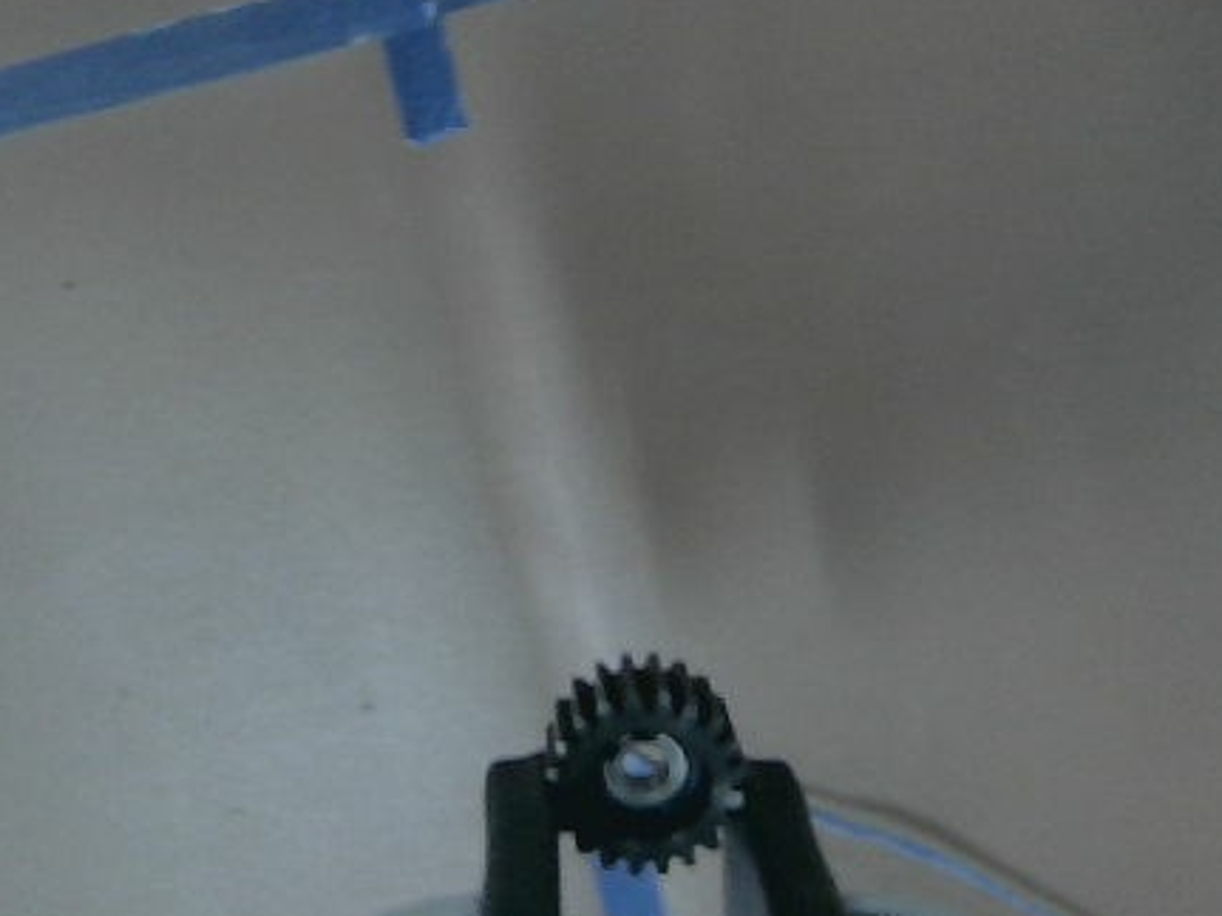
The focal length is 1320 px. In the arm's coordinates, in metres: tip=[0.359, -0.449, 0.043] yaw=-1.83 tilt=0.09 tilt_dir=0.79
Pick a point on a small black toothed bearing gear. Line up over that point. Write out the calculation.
Small black toothed bearing gear: at (645, 764)
Where the gripper would land: (638, 843)
Error right in the picture ~ 0.001 m
Error up in the picture ~ 0.013 m
Picture right, in the arm's axes = (cos(yaw), sin(yaw)) = (cos(-1.83), sin(-1.83)) = (-0.256, -0.967)
Picture up, in the arm's axes = (-sin(yaw), cos(yaw)) = (0.967, -0.256)
Move = error right * picture right + error up * picture up = 0.001 * (-0.256, -0.967) + 0.013 * (0.967, -0.256) = (0.012, -0.004) m
Goal = tip + move = (0.359, -0.449) + (0.012, -0.004) = (0.371, -0.453) m
Distance to move = sqrt(0.012**2 + (-0.004)**2) = 0.013 m
Lined up to begin with (within 0.02 m)? 0.013 < 0.02, so yes
